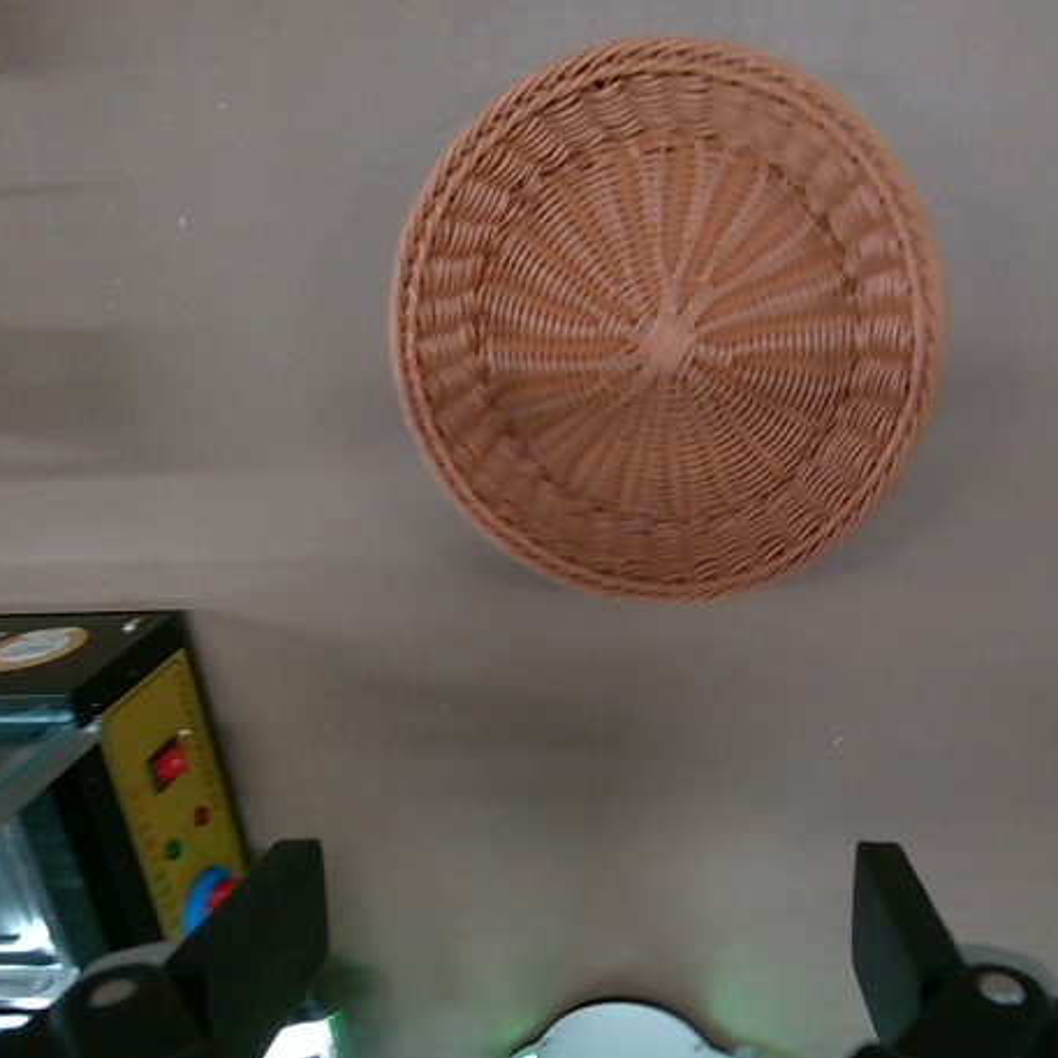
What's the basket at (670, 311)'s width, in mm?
Probably around 290 millimetres.
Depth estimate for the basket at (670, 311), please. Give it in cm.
Its depth is about 51.6 centimetres.
